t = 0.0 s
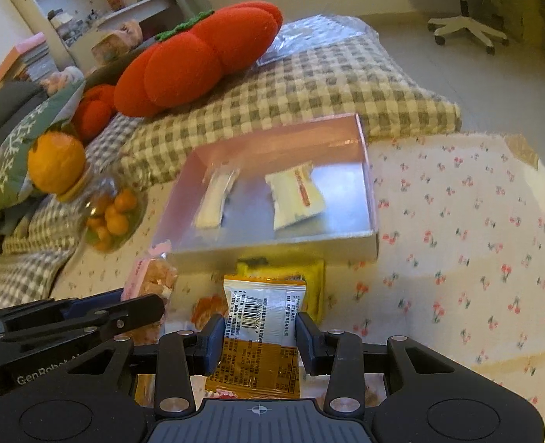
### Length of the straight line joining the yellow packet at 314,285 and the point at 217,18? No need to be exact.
roughly 45 cm

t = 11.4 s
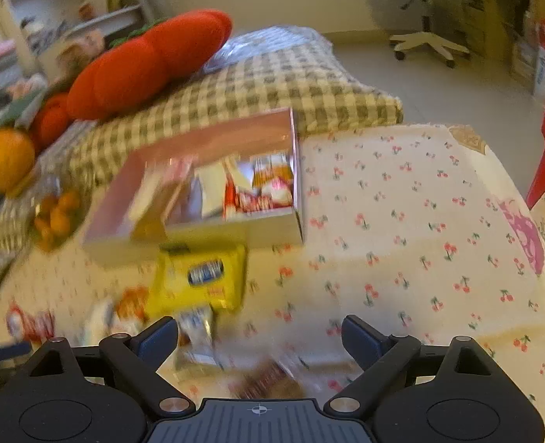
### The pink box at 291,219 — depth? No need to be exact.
roughly 24 cm

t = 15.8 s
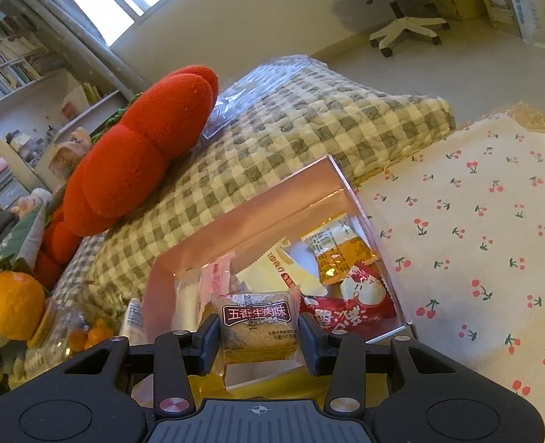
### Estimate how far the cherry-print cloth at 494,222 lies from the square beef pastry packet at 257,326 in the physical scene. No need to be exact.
roughly 20 cm

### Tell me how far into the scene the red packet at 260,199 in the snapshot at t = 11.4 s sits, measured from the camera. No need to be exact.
roughly 28 cm

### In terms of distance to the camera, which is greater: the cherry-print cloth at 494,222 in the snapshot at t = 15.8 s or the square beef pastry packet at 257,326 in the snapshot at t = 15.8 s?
the cherry-print cloth

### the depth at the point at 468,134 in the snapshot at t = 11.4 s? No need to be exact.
roughly 33 cm

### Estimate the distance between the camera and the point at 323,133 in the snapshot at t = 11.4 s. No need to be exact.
roughly 39 cm

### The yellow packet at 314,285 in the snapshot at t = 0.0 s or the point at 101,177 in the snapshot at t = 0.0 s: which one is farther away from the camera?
the point at 101,177 in the snapshot at t = 0.0 s

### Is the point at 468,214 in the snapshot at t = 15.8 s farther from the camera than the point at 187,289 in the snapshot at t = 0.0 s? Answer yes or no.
no

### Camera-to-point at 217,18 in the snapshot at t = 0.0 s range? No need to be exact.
roughly 40 cm

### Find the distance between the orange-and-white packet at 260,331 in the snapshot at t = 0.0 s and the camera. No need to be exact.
roughly 13 cm

